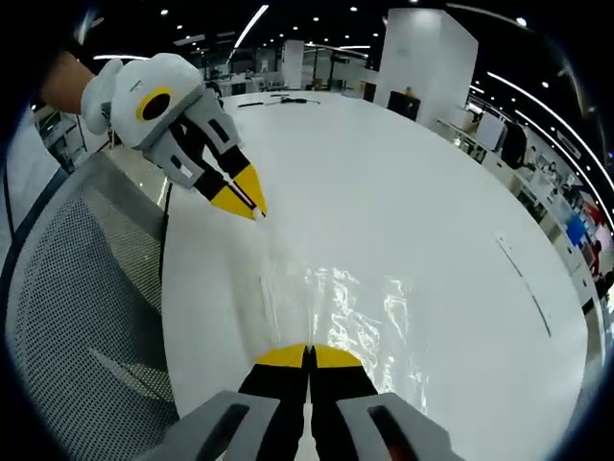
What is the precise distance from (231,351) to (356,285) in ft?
0.469

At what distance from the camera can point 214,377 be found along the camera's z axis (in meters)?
0.136

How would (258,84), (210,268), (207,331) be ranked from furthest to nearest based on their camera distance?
(258,84) → (210,268) → (207,331)

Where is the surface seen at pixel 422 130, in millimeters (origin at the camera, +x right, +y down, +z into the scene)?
(612, -618, 813)

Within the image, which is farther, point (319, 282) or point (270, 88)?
point (270, 88)

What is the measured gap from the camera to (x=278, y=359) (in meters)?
0.085

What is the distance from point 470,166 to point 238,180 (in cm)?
90.2

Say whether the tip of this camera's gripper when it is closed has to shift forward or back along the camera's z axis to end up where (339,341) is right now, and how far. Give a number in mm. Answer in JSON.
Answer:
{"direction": "forward", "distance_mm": 43}

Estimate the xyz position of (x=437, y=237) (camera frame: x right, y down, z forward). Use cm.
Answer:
(20.8, -1.4, 27.3)

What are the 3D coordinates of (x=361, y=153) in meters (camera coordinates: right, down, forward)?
(0.129, -0.225, 0.438)

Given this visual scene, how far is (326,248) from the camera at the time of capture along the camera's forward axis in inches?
9.45

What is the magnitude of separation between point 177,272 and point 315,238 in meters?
0.172

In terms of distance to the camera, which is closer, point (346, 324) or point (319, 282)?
point (346, 324)

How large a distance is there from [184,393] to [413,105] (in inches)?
102.56

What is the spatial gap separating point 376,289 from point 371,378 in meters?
0.097

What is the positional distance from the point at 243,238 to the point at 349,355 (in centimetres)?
19.1

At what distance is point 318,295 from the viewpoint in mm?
200

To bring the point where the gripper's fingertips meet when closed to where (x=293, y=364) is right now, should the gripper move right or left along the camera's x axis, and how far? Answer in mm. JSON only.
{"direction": "left", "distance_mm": 18}

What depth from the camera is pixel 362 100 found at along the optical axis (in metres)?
1.183

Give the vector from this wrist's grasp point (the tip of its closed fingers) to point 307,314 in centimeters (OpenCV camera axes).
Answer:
(-1.1, 1.0, 5.8)

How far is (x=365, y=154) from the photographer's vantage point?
43.7 centimetres

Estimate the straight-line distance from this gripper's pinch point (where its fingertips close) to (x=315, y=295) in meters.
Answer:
0.072

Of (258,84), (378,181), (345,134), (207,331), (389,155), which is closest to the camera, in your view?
(207,331)

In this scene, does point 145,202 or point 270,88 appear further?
point 270,88

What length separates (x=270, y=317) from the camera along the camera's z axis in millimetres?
180

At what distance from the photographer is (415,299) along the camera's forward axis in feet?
0.667

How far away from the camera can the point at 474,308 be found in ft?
0.639
